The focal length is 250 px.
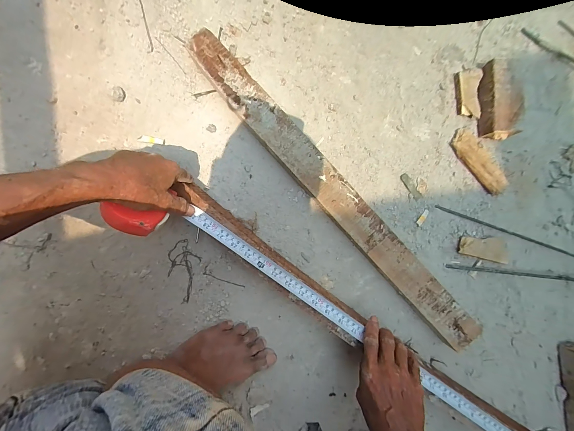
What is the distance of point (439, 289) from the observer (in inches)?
17.21

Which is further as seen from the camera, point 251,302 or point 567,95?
point 567,95

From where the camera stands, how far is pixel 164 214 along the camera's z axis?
1.145 ft

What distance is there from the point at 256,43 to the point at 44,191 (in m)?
0.428

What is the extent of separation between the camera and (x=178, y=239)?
44.9cm

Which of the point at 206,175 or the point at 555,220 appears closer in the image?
the point at 206,175

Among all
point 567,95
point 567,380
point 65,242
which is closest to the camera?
point 65,242

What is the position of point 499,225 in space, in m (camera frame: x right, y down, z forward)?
(0.417, 0.019, 0.500)

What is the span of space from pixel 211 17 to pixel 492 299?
75.3 centimetres

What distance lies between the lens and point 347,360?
0.461 m

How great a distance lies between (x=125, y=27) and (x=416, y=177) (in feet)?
1.994

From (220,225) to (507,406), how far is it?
0.629 metres

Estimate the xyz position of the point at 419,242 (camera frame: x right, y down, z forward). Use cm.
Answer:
(24.9, 5.0, 48.1)

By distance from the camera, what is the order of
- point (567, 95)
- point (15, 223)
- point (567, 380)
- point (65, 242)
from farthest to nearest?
point (567, 95)
point (567, 380)
point (65, 242)
point (15, 223)

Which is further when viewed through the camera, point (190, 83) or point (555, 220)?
point (555, 220)

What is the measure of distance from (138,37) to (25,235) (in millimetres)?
399

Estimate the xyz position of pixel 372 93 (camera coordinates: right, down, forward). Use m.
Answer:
(0.164, -0.235, 0.490)

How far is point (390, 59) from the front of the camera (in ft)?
1.644

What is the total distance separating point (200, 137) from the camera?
0.464 meters

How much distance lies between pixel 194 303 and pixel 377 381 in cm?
30.8

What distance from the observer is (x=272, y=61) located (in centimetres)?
48.1

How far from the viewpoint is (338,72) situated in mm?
491

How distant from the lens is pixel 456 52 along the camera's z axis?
518 mm
